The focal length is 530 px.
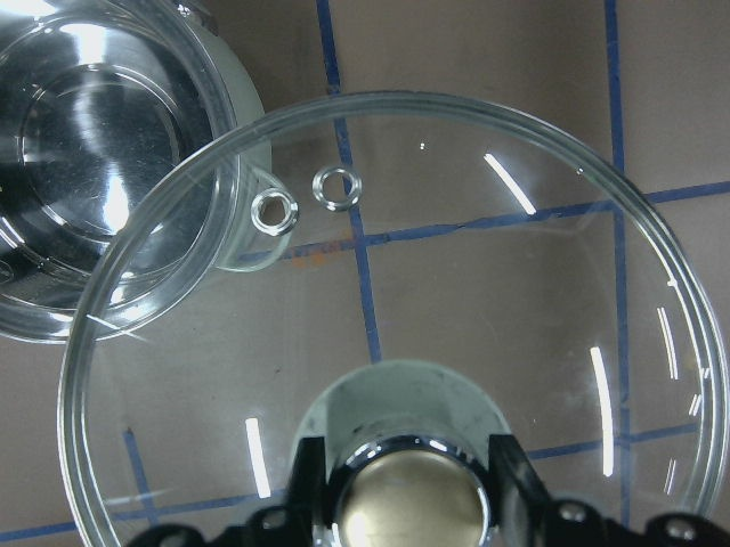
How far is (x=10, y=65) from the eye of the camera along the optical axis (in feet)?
1.242

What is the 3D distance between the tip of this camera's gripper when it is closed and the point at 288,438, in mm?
377

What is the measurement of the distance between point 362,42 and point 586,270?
0.925 feet

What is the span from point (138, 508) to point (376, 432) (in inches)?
19.02

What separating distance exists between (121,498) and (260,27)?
0.458 m

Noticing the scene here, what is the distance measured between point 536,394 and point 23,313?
1.420 ft

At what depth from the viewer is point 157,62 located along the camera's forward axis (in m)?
0.384

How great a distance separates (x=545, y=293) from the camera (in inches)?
19.25

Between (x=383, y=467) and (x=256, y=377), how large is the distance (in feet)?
1.251

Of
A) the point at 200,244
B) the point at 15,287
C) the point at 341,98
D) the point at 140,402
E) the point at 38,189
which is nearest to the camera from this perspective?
the point at 341,98

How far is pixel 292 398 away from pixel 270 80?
286 mm

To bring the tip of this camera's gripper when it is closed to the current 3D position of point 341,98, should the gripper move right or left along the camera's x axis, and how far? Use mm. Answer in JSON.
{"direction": "left", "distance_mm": 21}

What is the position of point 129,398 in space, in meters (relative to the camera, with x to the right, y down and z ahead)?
(-0.223, 0.117, 0.498)

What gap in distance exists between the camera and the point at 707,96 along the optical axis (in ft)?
1.497

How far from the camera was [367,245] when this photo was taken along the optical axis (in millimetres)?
474

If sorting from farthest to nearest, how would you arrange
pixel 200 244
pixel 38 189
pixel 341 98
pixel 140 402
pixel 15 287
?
pixel 140 402 > pixel 38 189 > pixel 15 287 > pixel 200 244 > pixel 341 98

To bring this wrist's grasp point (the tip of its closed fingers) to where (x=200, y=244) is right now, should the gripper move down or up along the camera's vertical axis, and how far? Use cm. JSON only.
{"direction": "up", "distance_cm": 7.6}

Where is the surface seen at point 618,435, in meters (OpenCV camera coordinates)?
(0.248, 0.160, 0.523)

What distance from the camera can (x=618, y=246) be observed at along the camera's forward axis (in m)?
0.480

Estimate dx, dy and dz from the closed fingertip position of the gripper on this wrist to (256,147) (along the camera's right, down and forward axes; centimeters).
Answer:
(-5.2, -10.3, 3.3)

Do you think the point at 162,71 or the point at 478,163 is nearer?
the point at 162,71

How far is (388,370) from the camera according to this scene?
161 millimetres

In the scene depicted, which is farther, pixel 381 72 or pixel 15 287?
pixel 381 72

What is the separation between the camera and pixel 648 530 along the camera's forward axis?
0.104m

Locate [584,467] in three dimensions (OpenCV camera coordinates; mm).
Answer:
(217, 195, 530)

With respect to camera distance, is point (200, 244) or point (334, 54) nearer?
point (200, 244)

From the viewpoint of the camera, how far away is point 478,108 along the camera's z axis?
19.0 cm
